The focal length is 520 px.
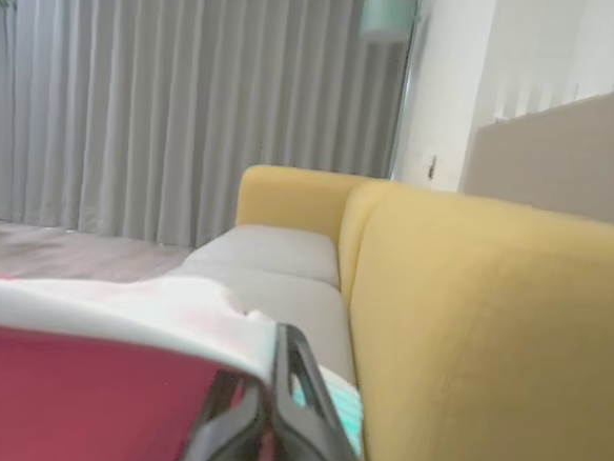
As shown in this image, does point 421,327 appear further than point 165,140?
No

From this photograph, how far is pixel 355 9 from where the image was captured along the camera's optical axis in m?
3.75

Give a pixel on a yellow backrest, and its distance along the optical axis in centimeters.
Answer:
(535, 387), 50.4 centimeters

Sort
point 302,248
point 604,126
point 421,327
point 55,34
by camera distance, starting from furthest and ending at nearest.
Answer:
point 55,34 → point 302,248 → point 604,126 → point 421,327

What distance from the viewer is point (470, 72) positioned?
6.439ft

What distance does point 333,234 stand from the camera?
288.9 cm

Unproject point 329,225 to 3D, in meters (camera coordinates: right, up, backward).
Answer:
(0.119, 0.021, -2.894)

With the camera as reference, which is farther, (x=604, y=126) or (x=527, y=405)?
(x=604, y=126)

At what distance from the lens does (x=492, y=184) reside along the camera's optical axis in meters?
1.52

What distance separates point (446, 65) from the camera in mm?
2436

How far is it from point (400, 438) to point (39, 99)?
404.5 centimetres

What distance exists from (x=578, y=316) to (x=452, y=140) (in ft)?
5.30

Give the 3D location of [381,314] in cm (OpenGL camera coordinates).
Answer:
(13.0, -14.9, -91.8)

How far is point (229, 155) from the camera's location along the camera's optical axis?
12.645ft

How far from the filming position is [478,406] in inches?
20.31

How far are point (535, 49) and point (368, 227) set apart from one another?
826 mm

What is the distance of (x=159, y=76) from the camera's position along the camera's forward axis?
3.81 metres

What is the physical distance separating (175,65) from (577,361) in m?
3.73
